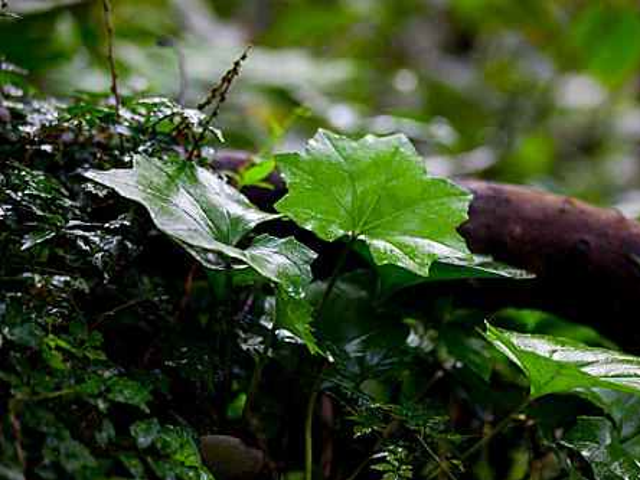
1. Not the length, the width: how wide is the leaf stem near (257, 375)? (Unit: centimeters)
~0.3 cm
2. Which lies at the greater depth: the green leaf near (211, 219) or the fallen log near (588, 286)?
the fallen log
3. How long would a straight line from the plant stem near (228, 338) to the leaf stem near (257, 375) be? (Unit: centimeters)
~2.7 cm
